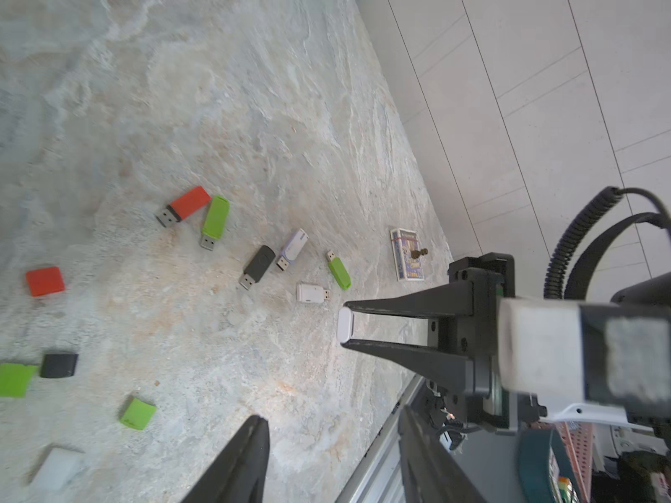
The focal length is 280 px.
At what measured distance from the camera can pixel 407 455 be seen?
77mm

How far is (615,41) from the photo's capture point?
1.484 ft

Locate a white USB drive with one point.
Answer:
[345,322]

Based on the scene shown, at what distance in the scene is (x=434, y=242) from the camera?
1.999 ft

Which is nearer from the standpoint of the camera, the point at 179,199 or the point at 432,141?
the point at 179,199

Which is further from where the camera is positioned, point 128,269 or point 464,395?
point 128,269

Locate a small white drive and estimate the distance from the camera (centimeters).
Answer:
(308,292), 33.8 centimeters

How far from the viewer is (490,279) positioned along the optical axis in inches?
6.52

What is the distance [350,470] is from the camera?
320mm

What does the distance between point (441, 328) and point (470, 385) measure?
0.037 metres

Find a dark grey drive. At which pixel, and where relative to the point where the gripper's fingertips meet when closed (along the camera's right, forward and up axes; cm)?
(258,266), offset (-8.3, 20.7, 3.9)

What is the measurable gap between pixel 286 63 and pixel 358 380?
429 millimetres

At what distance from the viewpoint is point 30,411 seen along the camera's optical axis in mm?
171

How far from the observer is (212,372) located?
0.248 meters

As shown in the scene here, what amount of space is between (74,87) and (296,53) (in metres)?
0.299

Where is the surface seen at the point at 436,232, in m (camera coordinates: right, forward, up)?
(0.224, 0.627, 0.037)

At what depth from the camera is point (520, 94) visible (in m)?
0.540

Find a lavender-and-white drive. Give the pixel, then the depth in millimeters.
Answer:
(293, 247), 337 millimeters

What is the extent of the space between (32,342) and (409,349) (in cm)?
24.0

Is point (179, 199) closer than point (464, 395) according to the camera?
No

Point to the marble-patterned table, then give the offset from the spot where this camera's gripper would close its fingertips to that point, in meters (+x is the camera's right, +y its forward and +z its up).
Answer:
[250, 109], offset (-0.105, 0.257, 0.216)

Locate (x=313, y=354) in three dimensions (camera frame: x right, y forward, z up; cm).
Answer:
(-2.6, 32.7, -11.5)

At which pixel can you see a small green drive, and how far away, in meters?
[339, 274], 0.379 meters
